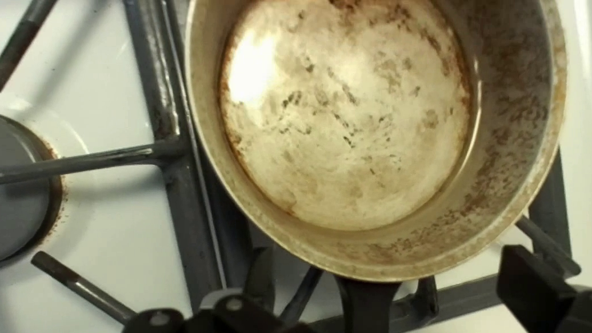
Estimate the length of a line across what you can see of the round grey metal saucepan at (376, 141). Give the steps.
Real size ~ 14.5 cm
Edge pixels: (201, 141), (557, 141)
Size in pixels = 557 - 201 = 356 px
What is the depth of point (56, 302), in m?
0.24
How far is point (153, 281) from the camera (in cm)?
25.2
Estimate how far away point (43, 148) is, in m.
0.22
